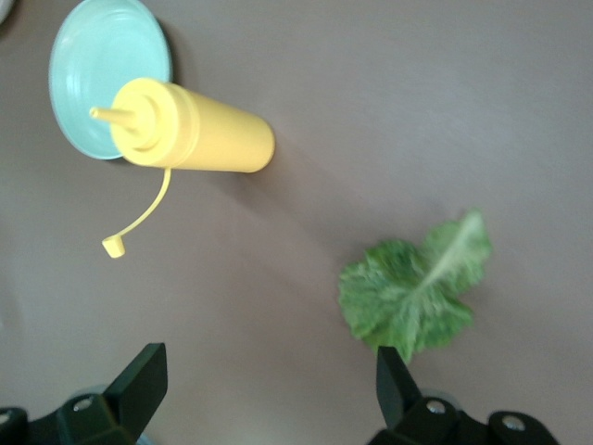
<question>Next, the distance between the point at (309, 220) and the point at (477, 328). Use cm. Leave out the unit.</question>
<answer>20</answer>
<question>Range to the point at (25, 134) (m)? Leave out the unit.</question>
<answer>0.55</answer>
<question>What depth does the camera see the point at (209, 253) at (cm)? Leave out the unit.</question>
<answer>44</answer>
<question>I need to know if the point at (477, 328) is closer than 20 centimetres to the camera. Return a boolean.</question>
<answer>False</answer>
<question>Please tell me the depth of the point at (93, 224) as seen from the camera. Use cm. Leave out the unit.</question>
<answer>51</answer>
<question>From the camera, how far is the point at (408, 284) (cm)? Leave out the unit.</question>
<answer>34</answer>
